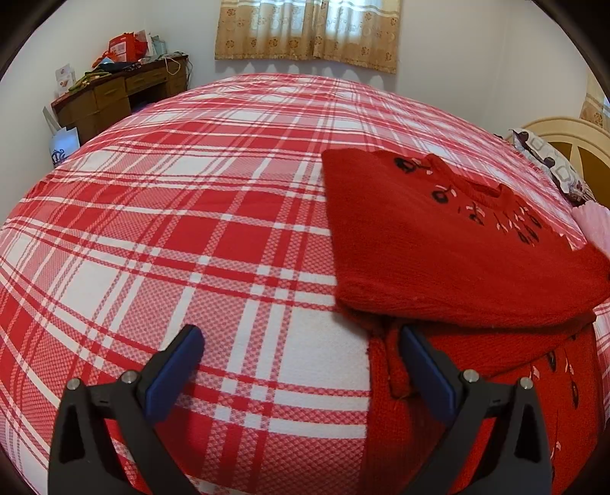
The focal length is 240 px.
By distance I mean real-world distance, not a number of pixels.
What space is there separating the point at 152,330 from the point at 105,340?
3.4cm

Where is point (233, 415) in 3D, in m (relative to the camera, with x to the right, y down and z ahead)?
(-0.029, 0.070, 0.084)

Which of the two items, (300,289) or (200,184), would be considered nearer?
(300,289)

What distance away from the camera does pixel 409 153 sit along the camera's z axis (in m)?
0.277

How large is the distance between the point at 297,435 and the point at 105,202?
248 millimetres

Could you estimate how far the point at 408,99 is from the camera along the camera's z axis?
81.4 centimetres

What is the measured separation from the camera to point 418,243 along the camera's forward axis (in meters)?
0.130

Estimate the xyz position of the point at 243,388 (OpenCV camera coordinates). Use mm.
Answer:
(-25, 59, 93)

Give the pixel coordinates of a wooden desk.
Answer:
(121, 95)

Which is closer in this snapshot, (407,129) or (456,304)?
(456,304)

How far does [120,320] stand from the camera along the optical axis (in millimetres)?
104

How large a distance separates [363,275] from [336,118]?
0.336 metres

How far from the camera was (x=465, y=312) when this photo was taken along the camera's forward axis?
10.4cm

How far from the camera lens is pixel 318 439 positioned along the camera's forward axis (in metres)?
0.080

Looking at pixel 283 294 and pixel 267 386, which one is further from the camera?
pixel 283 294

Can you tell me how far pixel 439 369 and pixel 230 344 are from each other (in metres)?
0.095

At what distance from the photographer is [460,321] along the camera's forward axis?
0.341 ft

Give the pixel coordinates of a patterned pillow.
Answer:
(548,163)

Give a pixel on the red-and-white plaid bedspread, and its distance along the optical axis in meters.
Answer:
(191, 229), 0.156 meters

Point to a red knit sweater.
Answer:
(439, 247)

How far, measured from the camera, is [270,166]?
0.720ft
